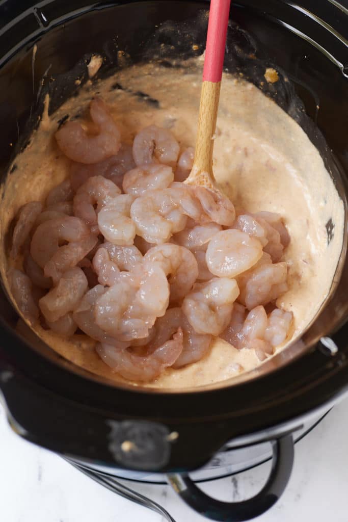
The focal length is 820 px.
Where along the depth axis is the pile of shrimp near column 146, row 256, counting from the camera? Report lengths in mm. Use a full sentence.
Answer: The camera sees the pile of shrimp near column 146, row 256 at a depth of 606 mm.
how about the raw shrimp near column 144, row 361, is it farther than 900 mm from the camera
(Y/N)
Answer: N.
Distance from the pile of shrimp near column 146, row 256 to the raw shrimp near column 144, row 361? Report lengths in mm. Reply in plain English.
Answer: Straight-line distance, the raw shrimp near column 144, row 361 to the pile of shrimp near column 146, row 256: 78 mm.
